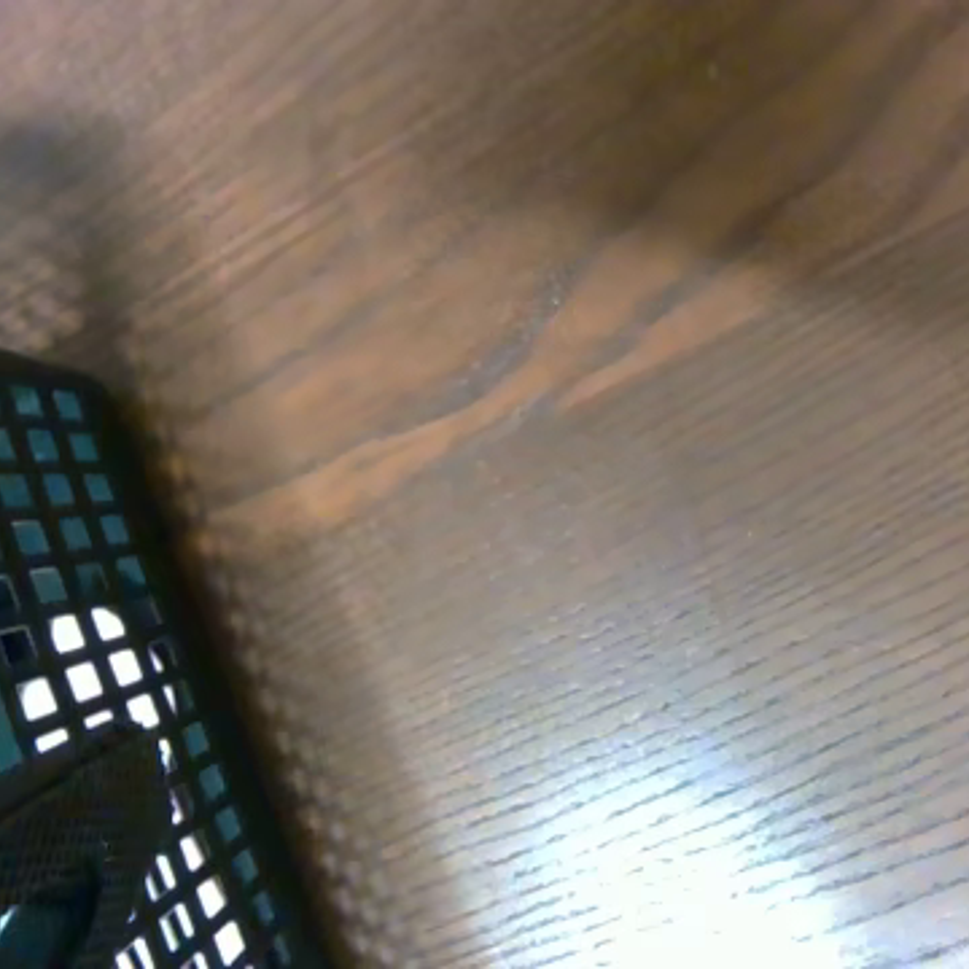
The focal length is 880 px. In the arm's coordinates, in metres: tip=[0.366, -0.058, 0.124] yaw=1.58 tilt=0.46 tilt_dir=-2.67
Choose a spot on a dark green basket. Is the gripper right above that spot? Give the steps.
Dark green basket: pixel (39, 539)
Spot straight below the gripper: (684, 607)
Gap right in the picture ≈ -0.150 m
Gap up in the picture ≈ 0.018 m
Picture right, in the arm's axes = (cos(yaw), sin(yaw)) = (cos(1.58), sin(1.58)) = (-0.009, 1.000)
Picture up, in the arm's axes = (-sin(yaw), cos(yaw)) = (-1.000, -0.009)
Move = gap right · picture right + gap up · picture up = -0.150 · (-0.009, 1.000) + 0.018 · (-1.000, -0.009) = (-0.017, -0.150) m
Target = tip + move = (0.366, -0.058) + (-0.017, -0.150) = (0.349, -0.208) m
Distance to move = √((-0.017)² + (-0.150)²) = 0.151 m
Lined up (within 0.02 m)? 0.151 ≥ 0.02, so no
